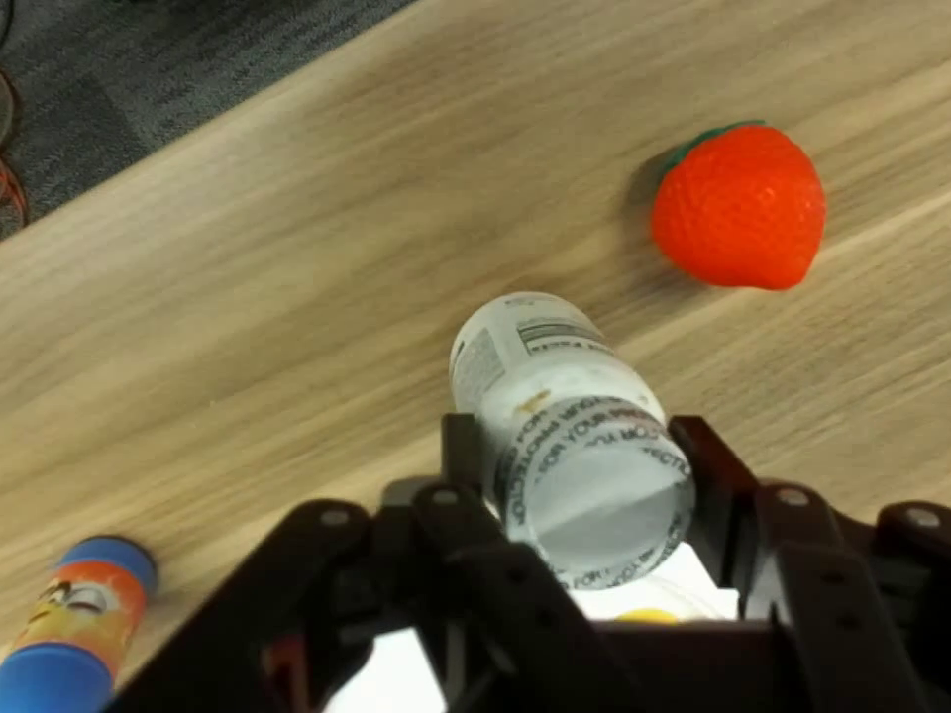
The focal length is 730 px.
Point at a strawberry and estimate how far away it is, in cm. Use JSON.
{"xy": [742, 208], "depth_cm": 18.7}
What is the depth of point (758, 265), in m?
0.190
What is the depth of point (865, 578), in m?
0.096
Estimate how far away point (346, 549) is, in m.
0.110
